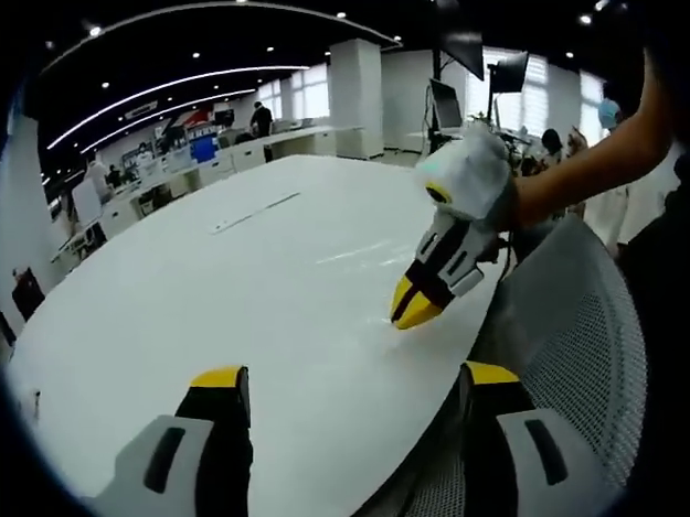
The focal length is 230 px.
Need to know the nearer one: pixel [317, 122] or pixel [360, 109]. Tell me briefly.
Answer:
Pixel [360, 109] is closer to the camera.
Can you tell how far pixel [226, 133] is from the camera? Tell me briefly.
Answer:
That's 327cm.
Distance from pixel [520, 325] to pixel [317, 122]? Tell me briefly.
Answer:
It's about 573cm.
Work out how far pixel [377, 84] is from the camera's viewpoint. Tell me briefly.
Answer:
Somewhere near 384cm.
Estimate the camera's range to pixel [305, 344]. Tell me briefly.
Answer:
I'd estimate 26cm.
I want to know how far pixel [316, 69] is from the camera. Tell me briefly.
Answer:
About 437cm.
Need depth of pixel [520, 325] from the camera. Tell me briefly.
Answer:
I'd say 21cm.
